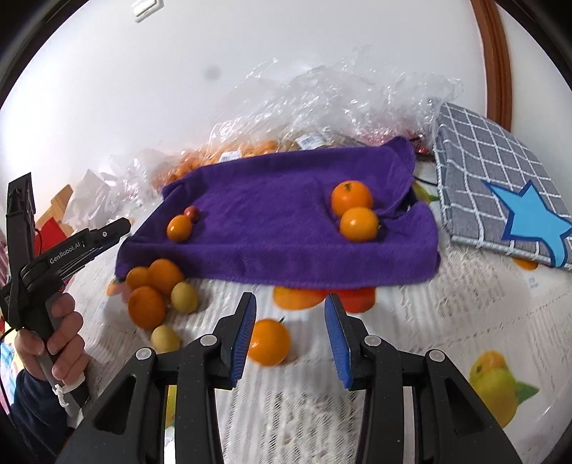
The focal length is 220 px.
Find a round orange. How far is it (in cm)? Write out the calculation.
Position in the image: (352, 193)
Opposite edges: (330, 202), (370, 191)
Apparent size = √((370 − 330)² + (202 − 191)²) = 41 px
Physical size ≈ 4.1 cm
Depth = focal length × physical size ÷ apparent size = 220 × 4.1 ÷ 41 = 22.0 cm
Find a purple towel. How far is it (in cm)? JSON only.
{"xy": [267, 226], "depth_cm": 24.4}
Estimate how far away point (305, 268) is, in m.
0.17
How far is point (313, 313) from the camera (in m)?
0.16
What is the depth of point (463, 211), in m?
0.17
